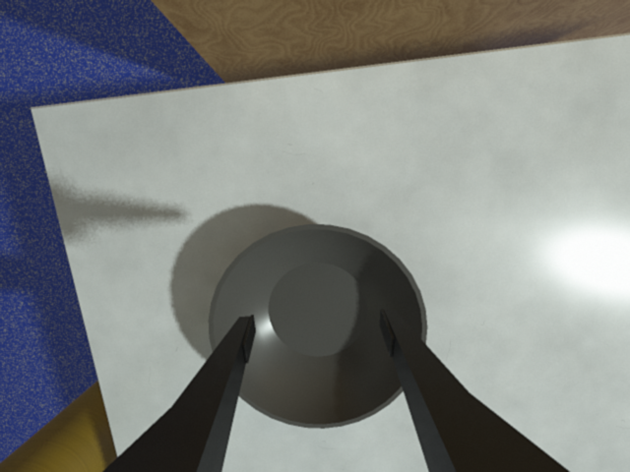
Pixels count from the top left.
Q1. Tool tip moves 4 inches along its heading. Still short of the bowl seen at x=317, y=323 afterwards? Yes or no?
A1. No

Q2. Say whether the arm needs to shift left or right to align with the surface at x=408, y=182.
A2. Right

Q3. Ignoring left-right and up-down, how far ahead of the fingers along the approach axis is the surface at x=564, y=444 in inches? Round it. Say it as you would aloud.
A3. Two inches

